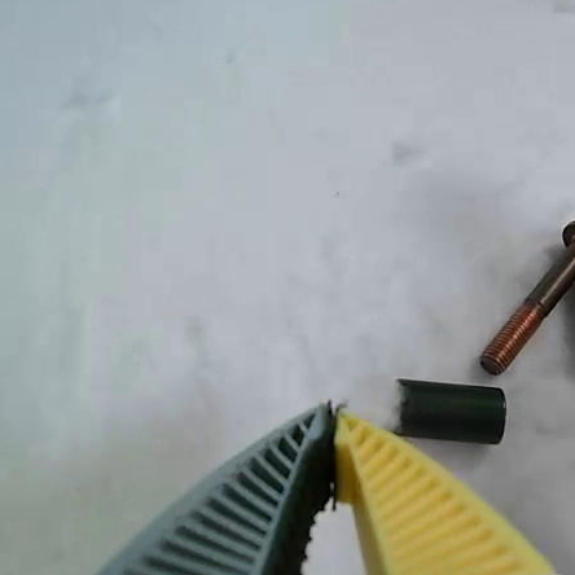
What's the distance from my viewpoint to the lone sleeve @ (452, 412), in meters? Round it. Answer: 0.18 meters, roughly.
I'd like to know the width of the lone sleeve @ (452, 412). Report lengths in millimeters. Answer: Maybe 17 millimeters.
